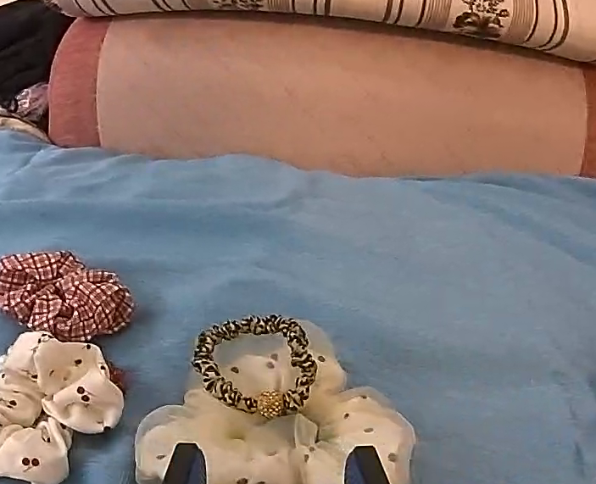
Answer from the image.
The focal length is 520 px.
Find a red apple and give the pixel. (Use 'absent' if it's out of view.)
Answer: absent
Locate a cream dotted scrunchie and estimate the distance from the camera (centimetres). (Use 'absent' if it's out of view.)
Answer: (273,443), 21.6 cm
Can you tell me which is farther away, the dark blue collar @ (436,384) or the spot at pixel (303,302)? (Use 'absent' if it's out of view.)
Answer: absent
